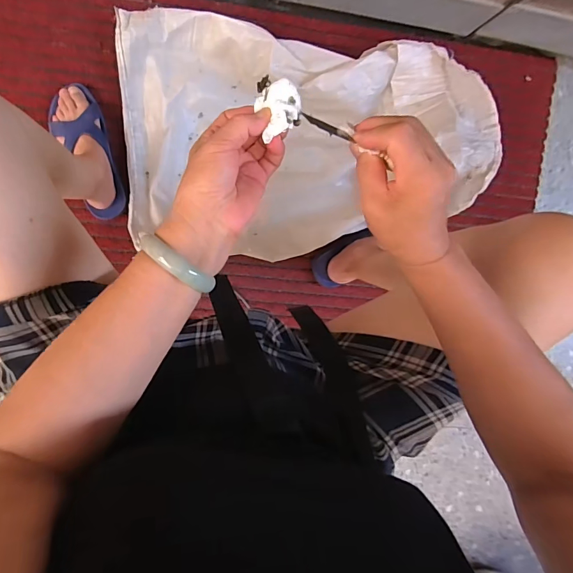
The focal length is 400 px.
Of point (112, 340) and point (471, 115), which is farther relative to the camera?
point (471, 115)

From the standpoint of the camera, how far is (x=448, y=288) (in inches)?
13.83

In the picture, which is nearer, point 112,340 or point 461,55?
point 112,340

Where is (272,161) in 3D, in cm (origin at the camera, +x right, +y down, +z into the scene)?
(-1.5, -11.5, 35.5)

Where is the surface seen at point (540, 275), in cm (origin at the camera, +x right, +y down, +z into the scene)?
(26.1, -1.5, 46.4)

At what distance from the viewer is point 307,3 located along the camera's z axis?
755 mm

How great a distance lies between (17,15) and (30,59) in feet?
0.28

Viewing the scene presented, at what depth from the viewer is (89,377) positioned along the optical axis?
0.27 metres

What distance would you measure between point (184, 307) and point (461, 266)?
234 mm

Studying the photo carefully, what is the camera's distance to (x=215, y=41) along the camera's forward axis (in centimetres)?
70.5

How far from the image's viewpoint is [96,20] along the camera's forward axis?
0.68m

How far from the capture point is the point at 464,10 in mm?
785

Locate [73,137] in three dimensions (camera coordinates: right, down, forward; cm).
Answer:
(-39.3, -27.5, 65.6)

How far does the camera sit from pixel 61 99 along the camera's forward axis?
2.189 feet

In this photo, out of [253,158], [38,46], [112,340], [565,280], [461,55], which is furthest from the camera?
[461,55]

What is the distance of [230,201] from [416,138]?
0.483ft

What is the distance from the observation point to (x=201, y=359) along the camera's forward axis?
1.276 feet

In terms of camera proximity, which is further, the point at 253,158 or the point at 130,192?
the point at 130,192

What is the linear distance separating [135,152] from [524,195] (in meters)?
0.87

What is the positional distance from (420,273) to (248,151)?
0.18 m

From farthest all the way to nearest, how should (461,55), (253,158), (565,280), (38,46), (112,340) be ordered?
(461,55)
(38,46)
(565,280)
(253,158)
(112,340)

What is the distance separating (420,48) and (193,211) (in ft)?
2.14

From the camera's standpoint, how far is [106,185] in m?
0.69
